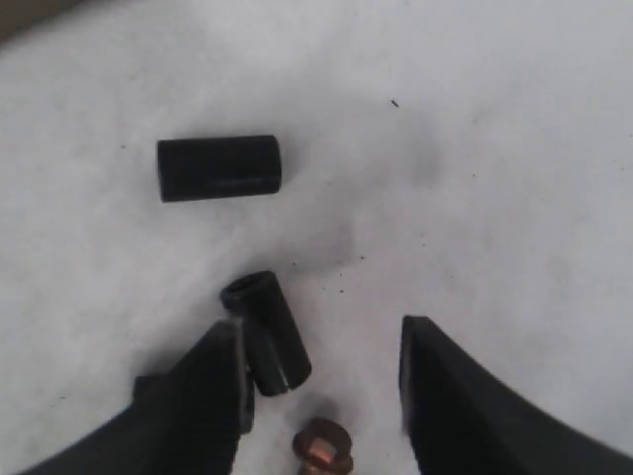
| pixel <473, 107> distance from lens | 0.193 m |
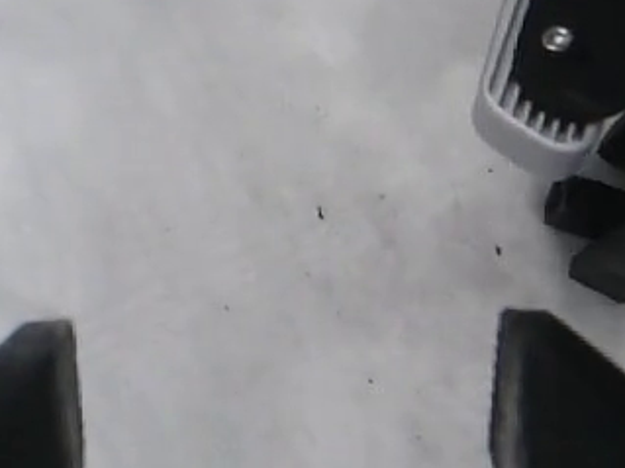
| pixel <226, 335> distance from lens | 0.284 m |
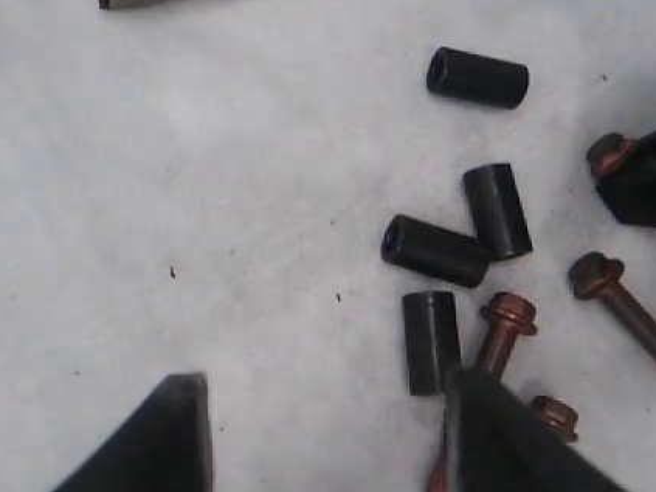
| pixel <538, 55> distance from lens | 0.309 m |
